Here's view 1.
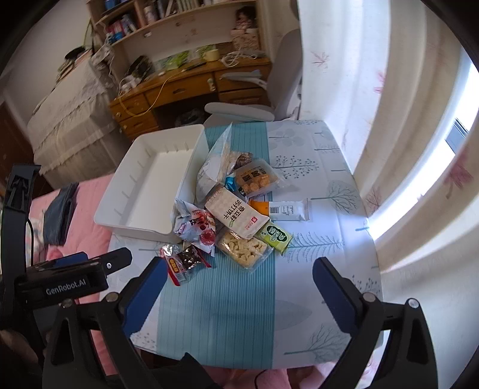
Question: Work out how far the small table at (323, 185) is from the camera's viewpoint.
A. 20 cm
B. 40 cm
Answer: B

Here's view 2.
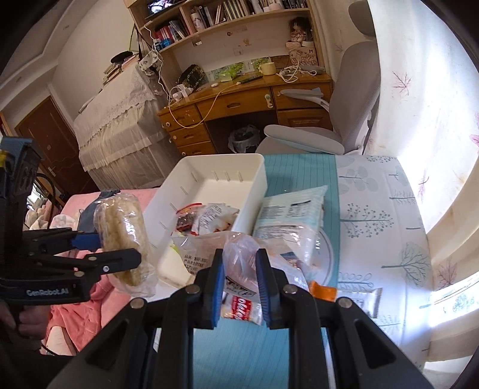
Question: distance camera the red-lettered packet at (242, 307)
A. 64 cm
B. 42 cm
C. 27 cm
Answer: C

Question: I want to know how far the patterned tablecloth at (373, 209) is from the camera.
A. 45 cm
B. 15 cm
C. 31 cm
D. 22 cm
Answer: C

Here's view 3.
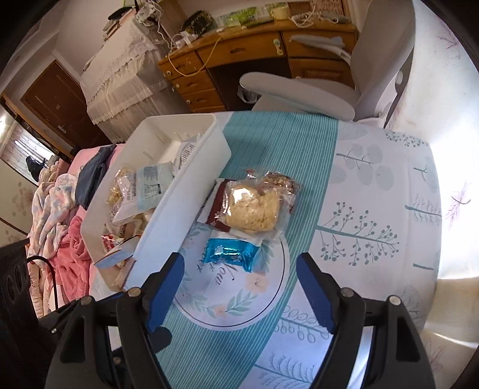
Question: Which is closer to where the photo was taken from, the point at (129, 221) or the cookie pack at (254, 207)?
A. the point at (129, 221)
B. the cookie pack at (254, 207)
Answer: B

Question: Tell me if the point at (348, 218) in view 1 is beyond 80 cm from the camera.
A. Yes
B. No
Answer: B

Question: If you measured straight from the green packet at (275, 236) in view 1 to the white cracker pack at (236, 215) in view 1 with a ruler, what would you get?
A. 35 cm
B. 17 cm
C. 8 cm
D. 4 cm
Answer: C

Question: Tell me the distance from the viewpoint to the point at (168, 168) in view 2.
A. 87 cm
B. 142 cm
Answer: B

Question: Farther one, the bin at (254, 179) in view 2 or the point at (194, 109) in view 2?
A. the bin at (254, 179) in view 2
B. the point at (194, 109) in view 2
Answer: B

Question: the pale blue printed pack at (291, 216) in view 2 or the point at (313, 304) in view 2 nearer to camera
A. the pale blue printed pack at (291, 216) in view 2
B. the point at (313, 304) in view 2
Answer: B

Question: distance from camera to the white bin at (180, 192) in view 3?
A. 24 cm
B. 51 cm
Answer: A

